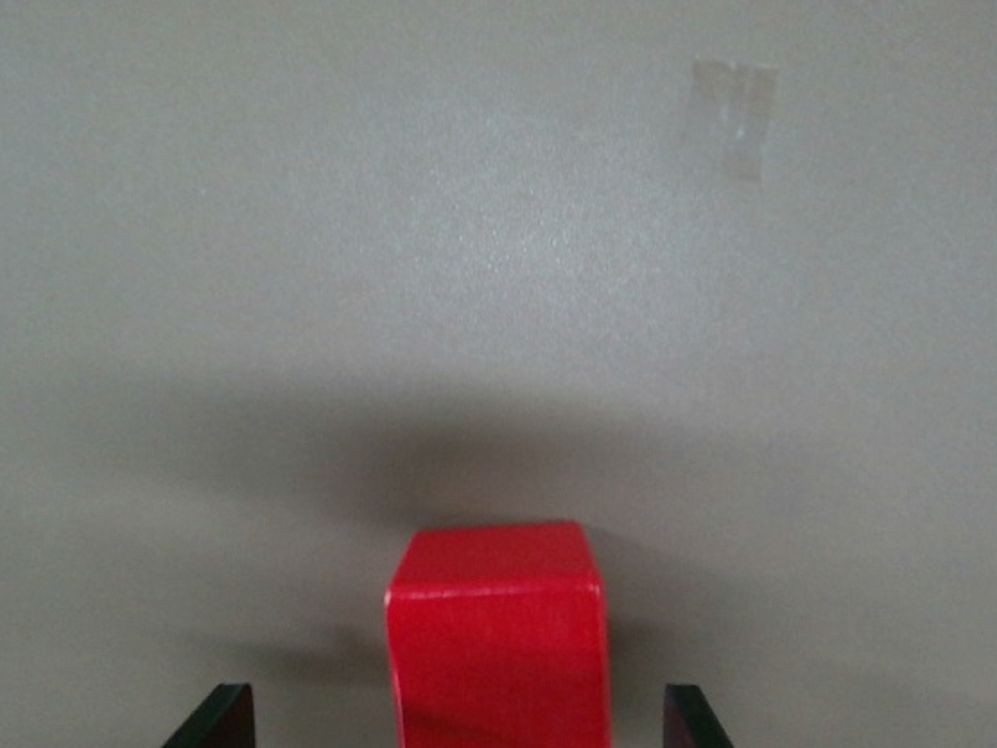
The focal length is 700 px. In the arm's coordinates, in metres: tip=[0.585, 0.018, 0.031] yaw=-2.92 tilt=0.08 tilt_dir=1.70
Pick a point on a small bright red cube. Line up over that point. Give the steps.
Small bright red cube: at (499, 652)
Going straight down, the gripper lands at: (460, 701)
Gap right in the image ≈ 0.010 m
Gap up in the image ≈ 0.016 m
Image right, in the arm's axes = (cos(yaw), sin(yaw)) = (cos(-2.92), sin(-2.92)) = (-0.976, -0.220)
Image up, in the arm's axes = (-sin(yaw), cos(yaw)) = (0.220, -0.976)
Move = gap right · image right + gap up · image up = 0.010 · (-0.976, -0.220) + 0.016 · (0.220, -0.976) = (-0.006, -0.018) m
Goal = tip + move = (0.585, 0.018) + (-0.006, -0.018) = (0.579, 0.000) m
Length of the move = √((-0.006)² + (-0.018)²) = 0.019 m
Lined up to begin with (within 0.02 m)? 0.019 < 0.02, so yes
